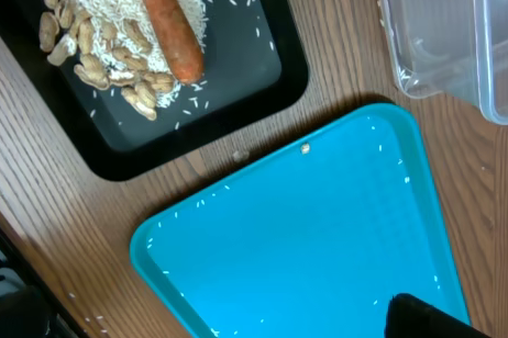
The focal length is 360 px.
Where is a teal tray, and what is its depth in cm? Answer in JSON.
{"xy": [276, 260], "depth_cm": 39.1}
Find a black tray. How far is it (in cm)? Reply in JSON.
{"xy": [256, 75], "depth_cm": 30.0}
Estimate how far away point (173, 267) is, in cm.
37.9
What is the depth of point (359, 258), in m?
0.404
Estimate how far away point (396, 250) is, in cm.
40.6
